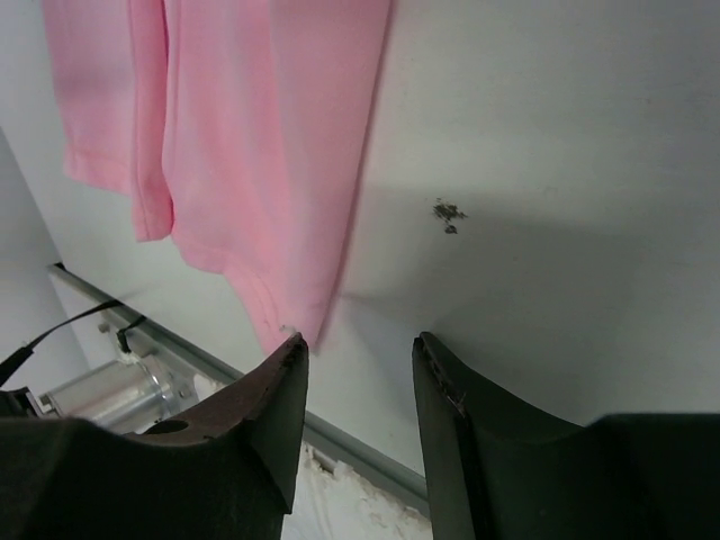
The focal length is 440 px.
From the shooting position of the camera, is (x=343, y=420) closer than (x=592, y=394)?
No

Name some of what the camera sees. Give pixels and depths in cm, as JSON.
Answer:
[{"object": "metal rail", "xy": [350, 444], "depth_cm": 21.6}]

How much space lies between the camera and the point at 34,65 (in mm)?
316

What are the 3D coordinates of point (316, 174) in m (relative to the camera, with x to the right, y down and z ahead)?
(-0.015, -0.031, 0.139)

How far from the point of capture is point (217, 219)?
197 mm

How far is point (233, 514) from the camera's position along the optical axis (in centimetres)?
6.3

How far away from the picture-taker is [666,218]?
0.087 metres

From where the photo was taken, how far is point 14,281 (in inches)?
23.99

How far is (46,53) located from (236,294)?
0.225m

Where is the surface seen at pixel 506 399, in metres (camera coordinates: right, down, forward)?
(0.028, 0.025, 0.088)

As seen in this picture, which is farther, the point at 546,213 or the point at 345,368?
the point at 345,368

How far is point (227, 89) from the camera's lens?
164mm

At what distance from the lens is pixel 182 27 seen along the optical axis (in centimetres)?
16.3

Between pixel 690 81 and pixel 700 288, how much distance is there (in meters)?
0.040

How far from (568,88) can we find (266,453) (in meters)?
0.094

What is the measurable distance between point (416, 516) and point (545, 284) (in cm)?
13.2

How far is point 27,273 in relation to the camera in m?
0.618
